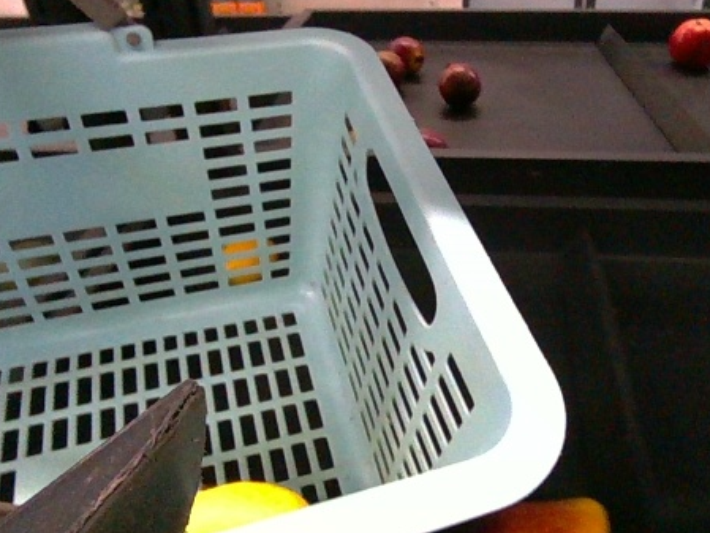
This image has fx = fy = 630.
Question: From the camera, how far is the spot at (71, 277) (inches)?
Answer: about 16.4 inches

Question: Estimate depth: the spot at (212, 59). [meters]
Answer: about 0.353 meters

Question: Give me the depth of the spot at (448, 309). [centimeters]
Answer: about 24.7 centimeters

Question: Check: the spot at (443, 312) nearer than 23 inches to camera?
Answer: yep

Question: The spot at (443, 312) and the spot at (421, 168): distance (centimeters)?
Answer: about 7.1 centimeters

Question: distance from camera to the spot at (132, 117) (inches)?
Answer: about 14.3 inches

